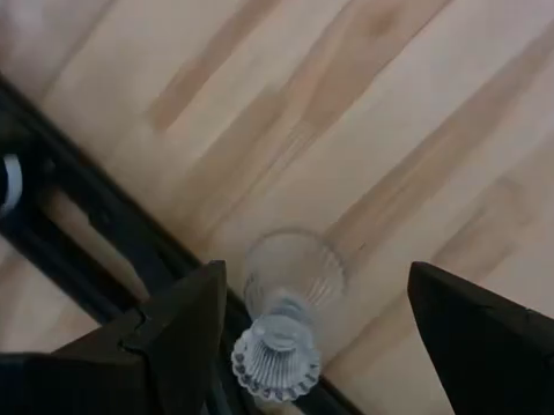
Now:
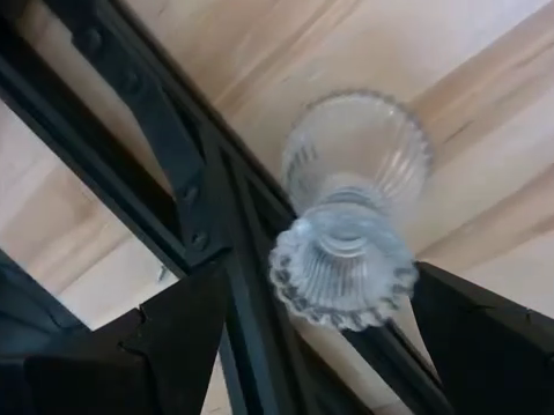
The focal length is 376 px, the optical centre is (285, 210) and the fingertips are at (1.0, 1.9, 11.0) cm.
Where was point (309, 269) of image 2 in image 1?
[259, 361]
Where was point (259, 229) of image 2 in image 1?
[227, 335]
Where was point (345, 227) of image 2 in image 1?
[279, 331]
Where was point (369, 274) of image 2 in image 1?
[298, 361]
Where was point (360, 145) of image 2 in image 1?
[293, 267]
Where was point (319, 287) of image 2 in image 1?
[267, 373]
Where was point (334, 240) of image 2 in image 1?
[275, 339]
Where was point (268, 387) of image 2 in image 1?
out of view
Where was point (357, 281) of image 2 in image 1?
[291, 366]
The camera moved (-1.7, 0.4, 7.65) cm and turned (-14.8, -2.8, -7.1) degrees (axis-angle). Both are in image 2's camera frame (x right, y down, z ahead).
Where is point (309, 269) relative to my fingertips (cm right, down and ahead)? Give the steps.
In image 1: (259, 361)
Lens distortion: small
Without the rotation = (259, 361) rotated by (14.8, 2.8, 7.1) degrees = (267, 254)
Shift in x = 267 − 309 = -42 px
Pixels from centre = 267 − 285 = -18 px
Depth = (focal length × move right − pixels from centre × move ahead) ÷ shift = (376 × (-1.7) − (-18) × 7.65) ÷ (-42) = (-639.2 − (-137.7)) ÷ (-42) = -501.5 ÷ (-42) = 11.9 cm
Right of the camera = (x − centre x) × depth ÷ focal length = (309 − 285) × 11.9 ÷ 376 = 0.8 cm
Down from the camera = (y − centre y) × depth ÷ focal length = (269 − 210) × 11.9 ÷ 376 = 1.9 cm
From the fingertips = (right, down, depth) − fingertips = (0.8, 1.9, 11.9) − (1.0, 1.9, 11.0) = (-0.2, 0.0, 0.9) cm
Is that point where the fingertips would close? maybe
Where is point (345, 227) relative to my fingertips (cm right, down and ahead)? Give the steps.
In image 1: (279, 331)
Lens distortion: small
Without the rotation = (279, 331) rotated by (14.8, 2.8, 7.1) degrees = (289, 230)
Shift in x = 289 − 345 = -56 px
Pixels from centre = 289 − 285 = 4 px
Depth = (focal length × move right − pixels from centre × move ahead) ÷ shift = (376 × (-1.7) − 4 × 7.65) ÷ (-56) = (-639.2 − 30.6) ÷ (-56) = -669.8 ÷ (-56) = 12.0 cm
Right of the camera = (x − centre x) × depth ÷ focal length = (345 − 285) × 12.0 ÷ 376 = 1.9 cm
Down from the camera = (y − centre y) × depth ÷ focal length = (227 − 210) × 12.0 ÷ 376 = 0.5 cm
From the fingertips = (right, down, depth) − fingertips = (1.9, 0.5, 12.0) − (1.0, 1.9, 11.0) = (0.9, -1.4, 1.0) cm
Is that point where the fingertips would close? maybe
